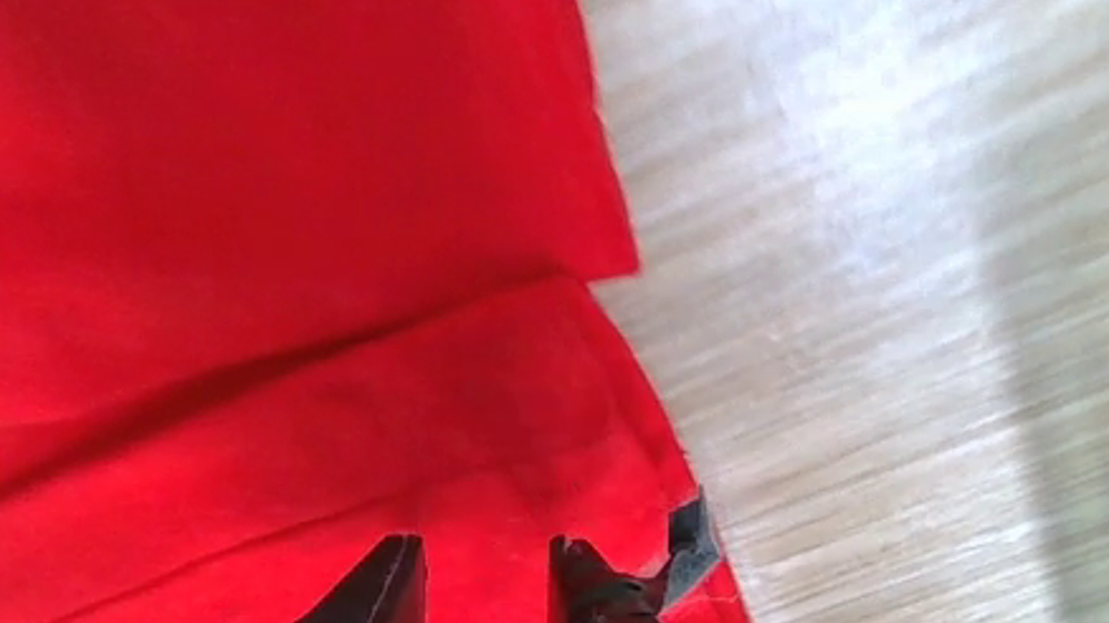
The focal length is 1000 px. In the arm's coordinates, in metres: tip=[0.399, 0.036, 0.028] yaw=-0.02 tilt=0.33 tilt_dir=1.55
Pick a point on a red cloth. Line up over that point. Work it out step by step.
Red cloth: at (155, 206)
Where the gripper would land: (483, 508)
Offset right in the image ≈ -0.044 m
Offset up in the image ≈ 0.050 m
Image right, in the arm's axes = (cos(yaw), sin(yaw)) = (cos(-0.02), sin(-0.02)) = (1.000, -0.020)
Image up, in the arm's axes = (-sin(yaw), cos(yaw)) = (0.020, 1.000)
Move = offset right × image right + offset up × image up = -0.044 × (1.000, -0.020) + 0.050 × (0.020, 1.000) = (-0.043, 0.051) m
Goal = tip + move = (0.399, 0.036) + (-0.043, 0.051) = (0.356, 0.087) m
Distance to move = √((-0.043)² + 0.051²) = 0.067 m
Lined up to begin with (within 0.02 m)? 0.067 ≥ 0.02, so no
